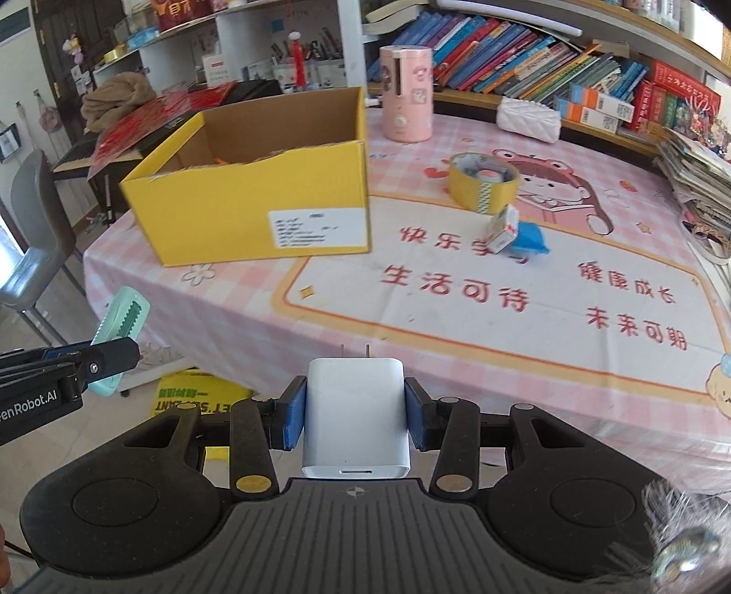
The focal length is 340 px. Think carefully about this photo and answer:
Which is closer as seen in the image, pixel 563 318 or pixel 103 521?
pixel 103 521

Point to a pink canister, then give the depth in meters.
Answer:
(406, 92), 0.445 meters

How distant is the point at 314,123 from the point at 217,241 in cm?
22.5

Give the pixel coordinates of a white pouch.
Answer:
(528, 119)

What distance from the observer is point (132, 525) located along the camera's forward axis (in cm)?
3.9

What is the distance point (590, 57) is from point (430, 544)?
83.1 centimetres

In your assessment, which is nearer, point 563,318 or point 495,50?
point 563,318

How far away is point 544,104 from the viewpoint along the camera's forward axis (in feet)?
1.85

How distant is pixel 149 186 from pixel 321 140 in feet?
0.84

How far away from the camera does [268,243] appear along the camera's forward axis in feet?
1.06

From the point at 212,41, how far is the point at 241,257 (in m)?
1.15

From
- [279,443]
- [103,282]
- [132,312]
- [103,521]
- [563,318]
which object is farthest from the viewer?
[103,282]

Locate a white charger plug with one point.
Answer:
[355, 411]

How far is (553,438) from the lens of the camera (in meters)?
0.07

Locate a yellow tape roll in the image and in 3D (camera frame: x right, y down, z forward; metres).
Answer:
(482, 184), at (0.141, -0.131, 0.340)

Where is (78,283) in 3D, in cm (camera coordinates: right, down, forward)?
(-150.9, -11.0, 142.0)

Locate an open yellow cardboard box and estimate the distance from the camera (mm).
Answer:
(256, 215), 296 mm

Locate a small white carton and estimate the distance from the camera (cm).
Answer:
(502,228), 30.1 cm

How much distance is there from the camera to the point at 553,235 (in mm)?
335

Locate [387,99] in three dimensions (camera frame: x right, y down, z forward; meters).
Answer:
(0.054, -0.327, 0.474)

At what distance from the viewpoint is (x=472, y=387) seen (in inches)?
9.14

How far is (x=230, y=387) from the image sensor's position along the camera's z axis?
1.02 m

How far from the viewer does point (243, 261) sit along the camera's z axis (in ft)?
1.12
